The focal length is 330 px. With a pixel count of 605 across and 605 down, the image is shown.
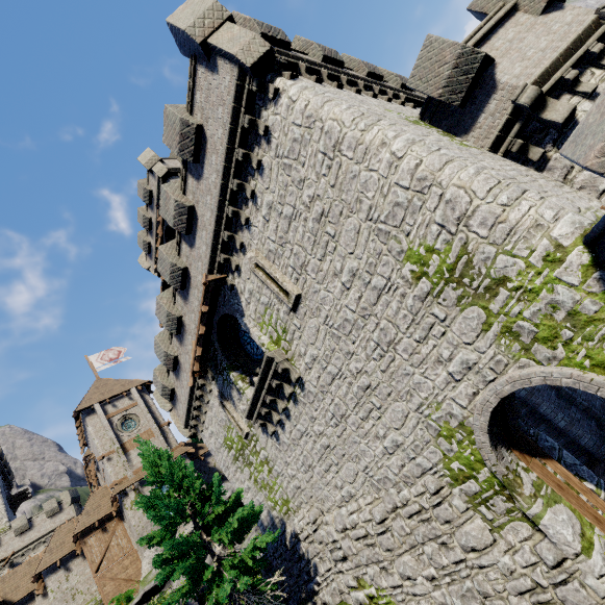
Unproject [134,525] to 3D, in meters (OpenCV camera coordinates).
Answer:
(-13.39, 17.77, 27.53)

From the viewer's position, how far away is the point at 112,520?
29833 millimetres

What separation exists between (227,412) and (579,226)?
15.5m

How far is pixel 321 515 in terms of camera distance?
1303 cm

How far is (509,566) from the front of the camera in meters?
7.59

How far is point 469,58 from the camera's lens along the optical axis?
878 centimetres

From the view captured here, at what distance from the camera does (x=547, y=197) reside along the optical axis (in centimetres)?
623

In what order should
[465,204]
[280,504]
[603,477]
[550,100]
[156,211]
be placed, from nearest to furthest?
1. [465,204]
2. [550,100]
3. [603,477]
4. [280,504]
5. [156,211]

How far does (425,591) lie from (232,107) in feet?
48.8

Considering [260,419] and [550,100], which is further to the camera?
[260,419]

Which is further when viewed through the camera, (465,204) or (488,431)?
(488,431)

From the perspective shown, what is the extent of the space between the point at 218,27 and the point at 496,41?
8157 millimetres

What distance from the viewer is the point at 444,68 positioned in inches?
360

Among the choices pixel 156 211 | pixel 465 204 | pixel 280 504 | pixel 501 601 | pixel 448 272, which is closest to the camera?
pixel 465 204

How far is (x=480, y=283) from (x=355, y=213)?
3.38 metres

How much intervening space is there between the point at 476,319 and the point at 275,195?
6.68 metres

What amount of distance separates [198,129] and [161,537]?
14889 mm

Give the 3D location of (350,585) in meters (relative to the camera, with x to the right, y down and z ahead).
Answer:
(1.64, 9.63, 11.62)

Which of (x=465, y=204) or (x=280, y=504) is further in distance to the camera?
(x=280, y=504)

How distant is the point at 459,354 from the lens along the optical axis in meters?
7.40

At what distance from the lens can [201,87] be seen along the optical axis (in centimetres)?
1076

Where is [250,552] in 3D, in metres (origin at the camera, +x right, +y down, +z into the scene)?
(-1.85, 8.86, 12.17)

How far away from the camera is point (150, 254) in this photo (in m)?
31.8
